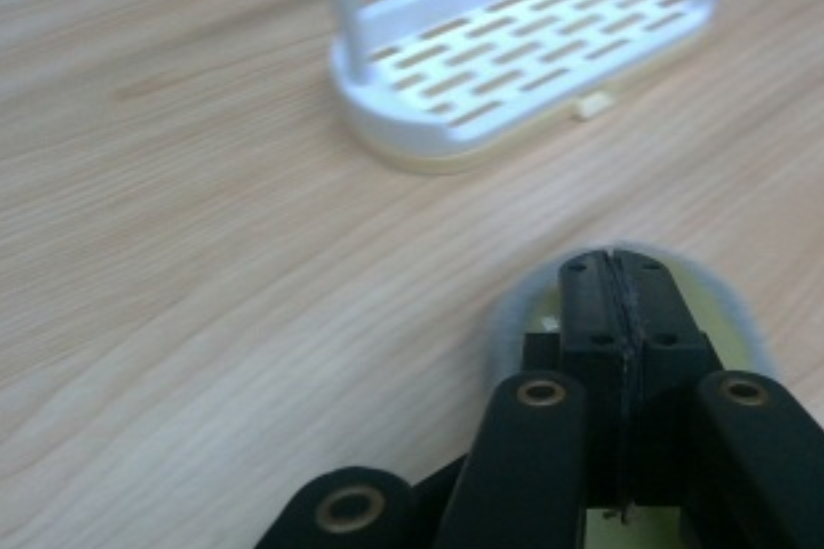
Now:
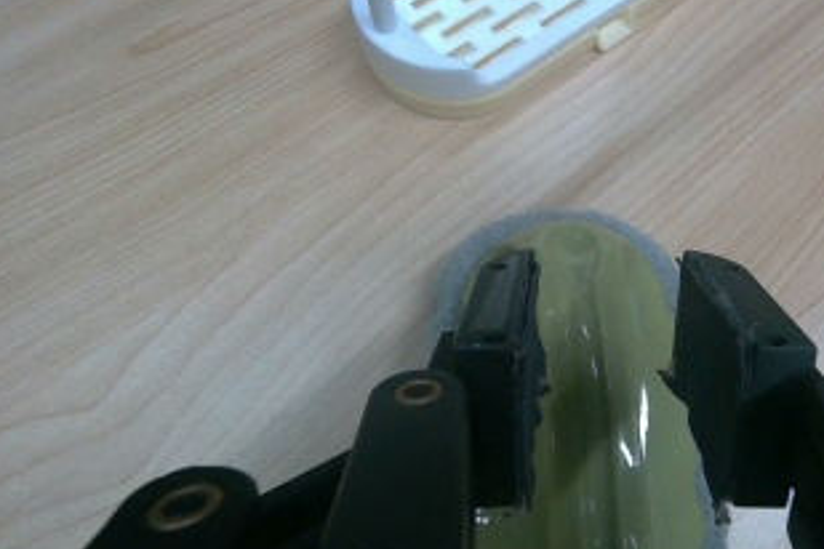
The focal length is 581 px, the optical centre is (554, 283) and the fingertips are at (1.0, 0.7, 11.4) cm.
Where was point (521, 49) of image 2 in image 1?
[500, 111]
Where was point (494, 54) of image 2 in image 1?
[473, 114]
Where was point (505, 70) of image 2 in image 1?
[481, 129]
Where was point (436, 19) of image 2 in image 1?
[417, 80]
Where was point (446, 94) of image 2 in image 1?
[421, 149]
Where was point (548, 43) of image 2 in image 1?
[526, 107]
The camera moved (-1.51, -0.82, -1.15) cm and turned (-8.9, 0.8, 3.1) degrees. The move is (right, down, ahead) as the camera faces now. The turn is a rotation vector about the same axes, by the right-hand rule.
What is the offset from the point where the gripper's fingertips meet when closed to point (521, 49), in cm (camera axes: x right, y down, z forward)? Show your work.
Same point in image 1: (500, 111)
Lens distortion: small
Corrected for the turn = (500, 111) rotated by (8.9, -0.8, -3.1) degrees = (476, 11)
Disparity in x = 476 − 521 = -45 px
Pixels from centre = 476 − 554 = -78 px
Depth = (focal length × move right − pixels from centre × move ahead) ÷ disparity = (581 × (-1.51) − (-78) × (-1.15)) ÷ (-45) = (-877.31 − 89.7) ÷ (-45) = -967.01 ÷ (-45) = 21.5 cm
Right of the camera = (x − centre x) × depth ÷ focal length = (521 − 554) × 21.5 ÷ 581 = -1.2 cm
Down from the camera = (y − centre y) × depth ÷ focal length = (49 − 283) × 21.5 ÷ 581 = -8.7 cm
From the fingertips = (right, down, depth) − fingertips = (-1.2, -8.7, 21.5) − (1.0, 0.7, 11.4) = (-2.2, -9.4, 10.1) cm
Between the fingers? no
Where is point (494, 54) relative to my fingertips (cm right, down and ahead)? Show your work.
Same point in image 1: (473, 114)
Lens distortion: small
Corrected for the turn = (473, 114) rotated by (8.9, -0.8, -3.1) degrees = (447, 15)
Disparity in x = 447 − 494 = -47 px
Pixels from centre = 447 − 554 = -107 px
Depth = (focal length × move right − pixels from centre × move ahead) ÷ disparity = (581 × (-1.51) − (-107) × (-1.15)) ÷ (-47) = (-877.31 − 123.05) ÷ (-47) = -1000.36 ÷ (-47) = 21.3 cm
Right of the camera = (x − centre x) × depth ÷ focal length = (494 − 554) × 21.3 ÷ 581 = -2.2 cm
Down from the camera = (y − centre y) × depth ÷ focal length = (54 − 283) × 21.3 ÷ 581 = -8.4 cm
From the fingertips = (right, down, depth) − fingertips = (-2.2, -8.4, 21.3) − (1.0, 0.7, 11.4) = (-3.2, -9.1, 9.9) cm
Between the fingers? no
